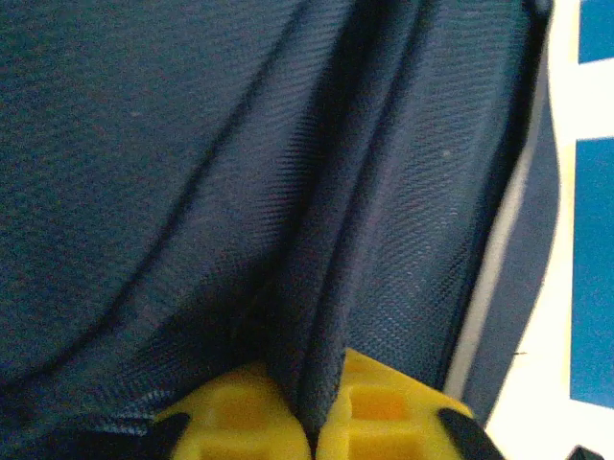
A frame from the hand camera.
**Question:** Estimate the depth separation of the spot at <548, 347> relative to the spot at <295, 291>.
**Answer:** 546 millimeters.

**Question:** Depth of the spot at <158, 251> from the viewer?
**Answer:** 70 millimeters.

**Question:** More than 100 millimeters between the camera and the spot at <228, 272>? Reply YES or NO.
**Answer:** NO.

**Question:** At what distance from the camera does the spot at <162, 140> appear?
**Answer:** 67 millimeters.

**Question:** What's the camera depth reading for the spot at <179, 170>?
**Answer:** 70 millimeters.

